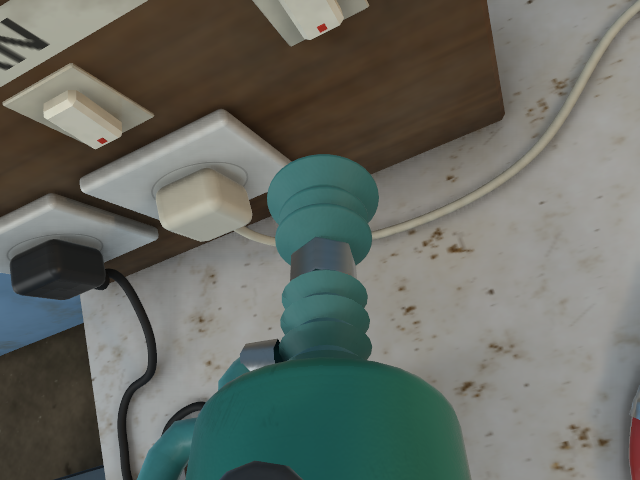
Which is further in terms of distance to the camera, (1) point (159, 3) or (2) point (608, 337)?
(2) point (608, 337)

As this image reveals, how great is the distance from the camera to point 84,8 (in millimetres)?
175

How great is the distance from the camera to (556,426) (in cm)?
29.8

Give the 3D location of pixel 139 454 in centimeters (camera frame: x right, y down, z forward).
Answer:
(-12.7, 15.0, 39.0)

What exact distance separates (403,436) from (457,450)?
11 mm

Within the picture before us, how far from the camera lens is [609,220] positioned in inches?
12.13

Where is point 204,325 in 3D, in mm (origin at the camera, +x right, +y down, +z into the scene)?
(-81, 60, 390)

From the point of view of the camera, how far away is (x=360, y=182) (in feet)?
0.388

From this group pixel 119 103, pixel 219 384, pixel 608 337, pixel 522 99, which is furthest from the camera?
pixel 522 99

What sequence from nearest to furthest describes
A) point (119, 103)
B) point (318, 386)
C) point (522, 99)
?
point (318, 386) → point (119, 103) → point (522, 99)

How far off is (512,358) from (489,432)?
0.141ft

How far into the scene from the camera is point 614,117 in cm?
31.7

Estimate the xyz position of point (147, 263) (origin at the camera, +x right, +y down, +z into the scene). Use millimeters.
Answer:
(-126, 17, 407)

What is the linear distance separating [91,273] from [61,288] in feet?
0.057

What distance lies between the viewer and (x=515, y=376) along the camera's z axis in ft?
1.018

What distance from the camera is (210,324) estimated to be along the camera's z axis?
389mm

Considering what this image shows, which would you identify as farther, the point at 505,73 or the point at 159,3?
the point at 505,73

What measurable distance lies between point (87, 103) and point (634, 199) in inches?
10.99

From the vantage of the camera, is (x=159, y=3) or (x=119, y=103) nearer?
(x=159, y=3)

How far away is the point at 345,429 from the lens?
6.4 centimetres

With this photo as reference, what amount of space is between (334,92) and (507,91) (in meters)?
0.139

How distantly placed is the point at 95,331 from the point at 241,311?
0.417 ft

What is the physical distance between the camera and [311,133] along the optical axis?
0.953 feet
